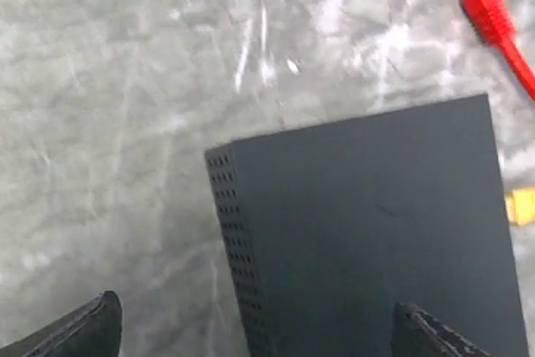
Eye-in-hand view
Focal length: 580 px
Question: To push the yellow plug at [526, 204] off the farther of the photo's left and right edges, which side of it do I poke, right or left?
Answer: Right

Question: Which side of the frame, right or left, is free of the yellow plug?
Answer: Left

